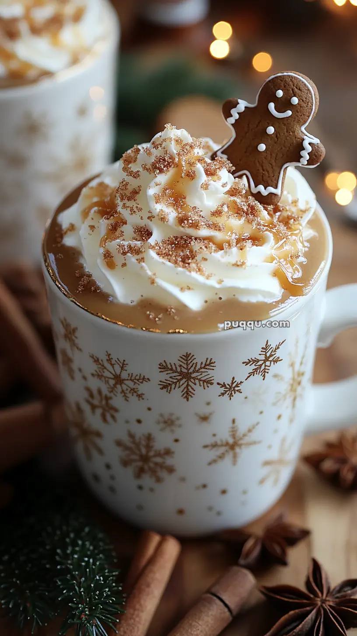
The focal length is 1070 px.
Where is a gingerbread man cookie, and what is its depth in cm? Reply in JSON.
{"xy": [272, 133], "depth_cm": 31.6}
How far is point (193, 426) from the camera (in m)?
0.320
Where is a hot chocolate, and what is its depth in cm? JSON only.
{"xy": [184, 241], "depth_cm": 30.7}
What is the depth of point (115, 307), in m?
0.303
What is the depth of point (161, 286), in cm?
30.0
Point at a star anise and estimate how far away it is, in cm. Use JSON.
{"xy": [266, 542], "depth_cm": 35.4}
